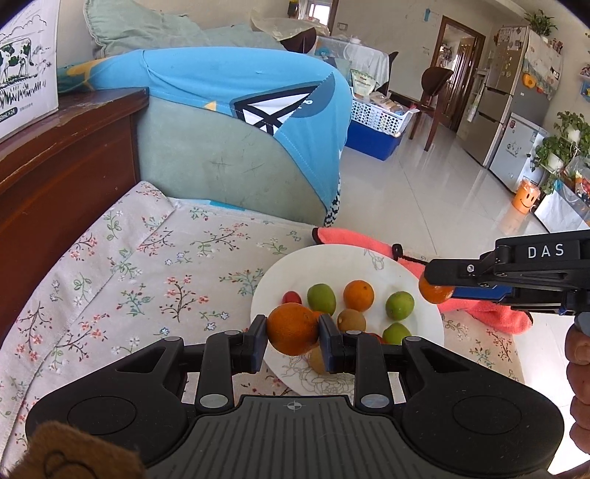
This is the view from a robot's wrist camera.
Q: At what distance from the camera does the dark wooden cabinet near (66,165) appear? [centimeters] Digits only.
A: 22.0
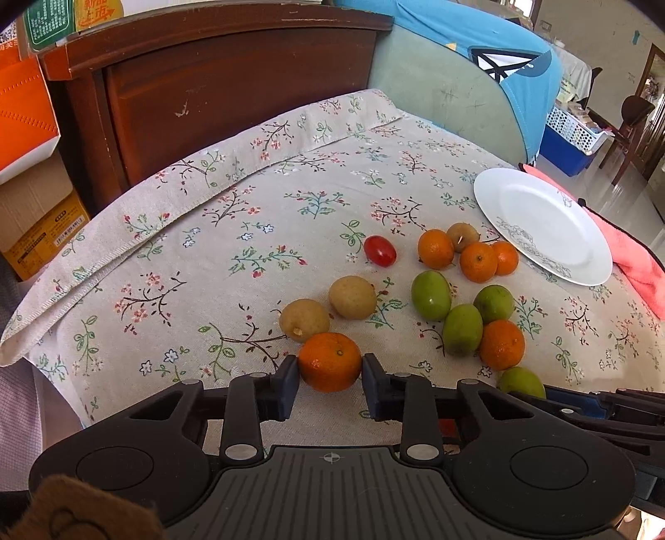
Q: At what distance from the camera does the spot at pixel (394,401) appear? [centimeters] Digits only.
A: 9.9
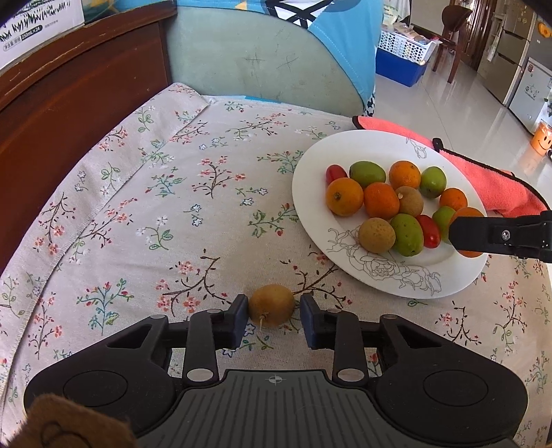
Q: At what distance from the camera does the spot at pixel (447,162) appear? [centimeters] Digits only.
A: 25.1
